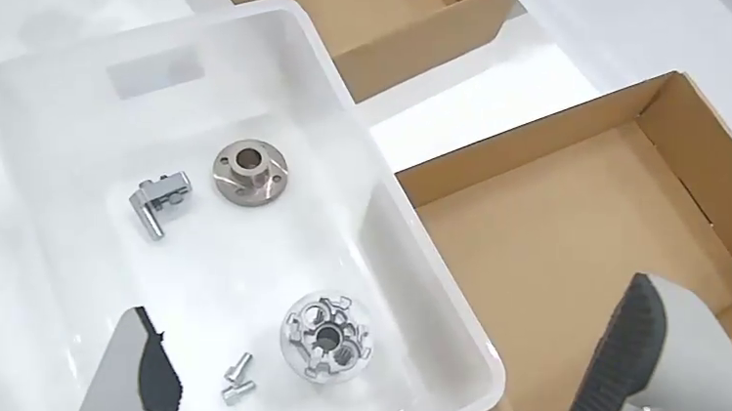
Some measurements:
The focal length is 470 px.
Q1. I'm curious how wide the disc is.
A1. Approx. 5.5 centimetres

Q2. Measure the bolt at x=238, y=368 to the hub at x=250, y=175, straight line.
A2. Approx. 13.8 centimetres

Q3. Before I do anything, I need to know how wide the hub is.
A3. Approx. 5.5 centimetres

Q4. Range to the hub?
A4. Approx. 34.7 centimetres

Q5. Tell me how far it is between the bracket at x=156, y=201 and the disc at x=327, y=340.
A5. Approx. 16.3 centimetres

